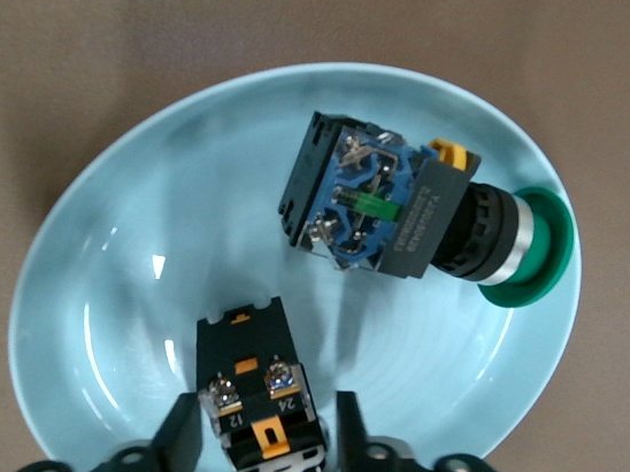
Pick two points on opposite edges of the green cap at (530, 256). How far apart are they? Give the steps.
Physical size ≈ 3.5 cm
Edges: (511, 307), (555, 194)
Size in pixels = √((555 − 511)² + (307 − 194)²) = 121 px
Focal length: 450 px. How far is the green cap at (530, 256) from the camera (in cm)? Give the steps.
Distance from the camera = focal length × physical size / size in pixels = 450 × 3.5 / 121 = 13.0 cm
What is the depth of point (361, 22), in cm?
12.3
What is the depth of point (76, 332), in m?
0.143
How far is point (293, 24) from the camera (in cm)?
12.0
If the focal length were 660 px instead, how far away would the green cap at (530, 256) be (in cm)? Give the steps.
Distance from the camera = focal length × physical size / size in pixels = 660 × 3.5 / 121 = 19.1 cm
